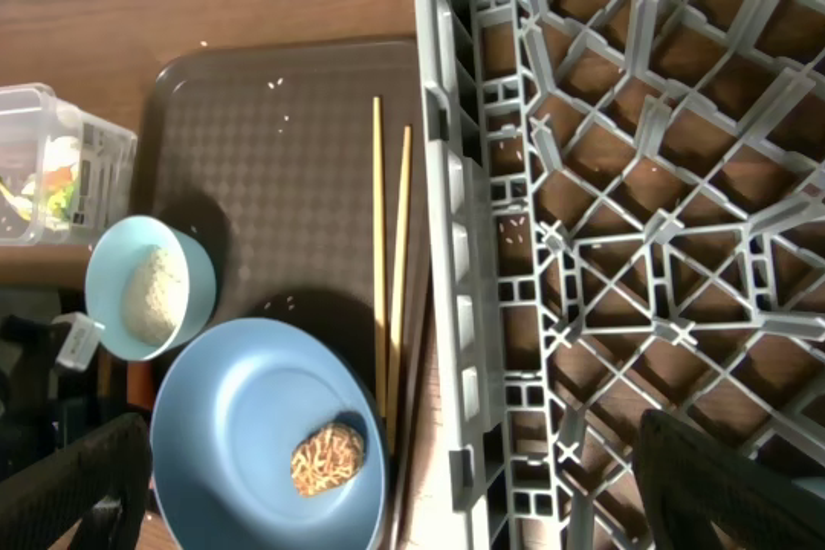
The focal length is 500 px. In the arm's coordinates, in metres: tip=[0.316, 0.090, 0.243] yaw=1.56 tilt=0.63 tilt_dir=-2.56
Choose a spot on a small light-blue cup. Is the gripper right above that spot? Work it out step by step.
Small light-blue cup: pixel (141, 234)
Spot straight below the gripper: (541, 357)
Gap right in the image ≈ -0.325 m
Gap up in the image ≈ 0.094 m
Image right, in the arm's axes = (cos(yaw), sin(yaw)) = (cos(1.56), sin(1.56)) = (0.011, 1.000)
Image up, in the arm's axes = (-sin(yaw), cos(yaw)) = (-1.000, 0.011)
Move = gap right · image right + gap up · image up = -0.325 · (0.011, 1.000) + 0.094 · (-1.000, 0.011) = (-0.098, -0.324) m
New position = tip + move = (0.316, 0.090) + (-0.098, -0.324) = (0.218, -0.234) m
Length of the move = √((-0.098)² + (-0.324)²) = 0.338 m
Lined up (within 0.02 m)? 0.338 ≥ 0.02, so no
